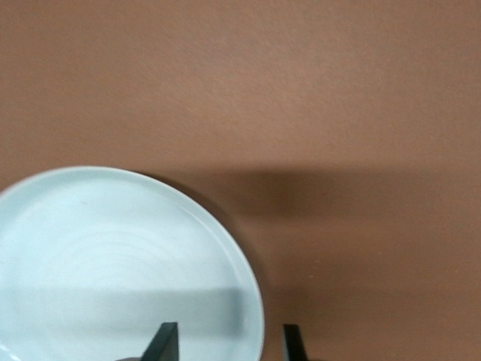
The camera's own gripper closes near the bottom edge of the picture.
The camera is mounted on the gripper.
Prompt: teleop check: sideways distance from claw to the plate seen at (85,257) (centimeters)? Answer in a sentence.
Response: Compared with the fingertips, the plate seen at (85,257) sits off to the side by 9.2 centimeters left.

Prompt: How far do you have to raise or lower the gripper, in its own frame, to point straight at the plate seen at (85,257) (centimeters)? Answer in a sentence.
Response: The gripper's vertical error to the plate seen at (85,257), expressed in its own frame, is 3.0 centimeters up.

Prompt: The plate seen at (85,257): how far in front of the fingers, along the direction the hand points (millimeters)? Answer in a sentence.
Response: In the gripper's forward direction, the gap from the tips to the plate seen at (85,257) measures 53 millimeters.

